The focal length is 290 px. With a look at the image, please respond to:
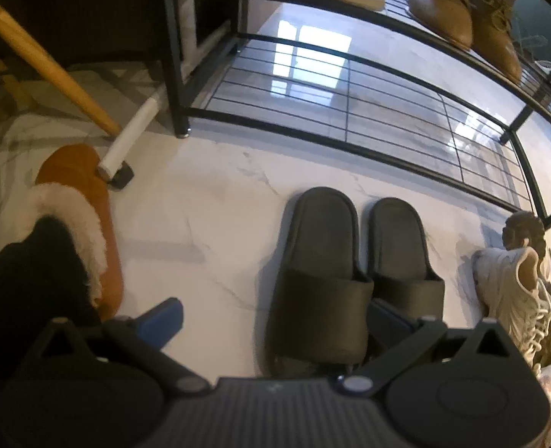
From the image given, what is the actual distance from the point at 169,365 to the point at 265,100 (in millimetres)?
515

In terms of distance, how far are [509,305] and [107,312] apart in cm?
54.1

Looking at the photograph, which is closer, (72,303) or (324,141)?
(72,303)

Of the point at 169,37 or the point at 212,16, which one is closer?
the point at 169,37

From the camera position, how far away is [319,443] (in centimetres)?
4.0

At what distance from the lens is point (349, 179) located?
1.448 ft

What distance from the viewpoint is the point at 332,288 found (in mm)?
285

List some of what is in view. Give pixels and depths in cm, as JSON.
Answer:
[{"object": "floor", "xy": [203, 203], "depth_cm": 39.0}, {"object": "fur-lined slipper", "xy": [92, 211], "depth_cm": 27.6}]

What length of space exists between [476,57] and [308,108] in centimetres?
33.0

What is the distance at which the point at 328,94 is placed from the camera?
539mm

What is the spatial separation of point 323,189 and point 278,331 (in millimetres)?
205

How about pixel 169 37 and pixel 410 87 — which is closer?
pixel 169 37

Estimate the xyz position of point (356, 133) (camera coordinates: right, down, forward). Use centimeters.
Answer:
(14.8, -16.7, 49.1)

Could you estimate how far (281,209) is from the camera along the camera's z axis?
0.400 m

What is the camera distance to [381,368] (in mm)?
64

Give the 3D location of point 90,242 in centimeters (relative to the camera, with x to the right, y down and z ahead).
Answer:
(-20.5, 1.9, 26.6)

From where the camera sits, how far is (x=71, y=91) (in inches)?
11.63

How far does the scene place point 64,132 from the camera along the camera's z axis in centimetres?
43.7
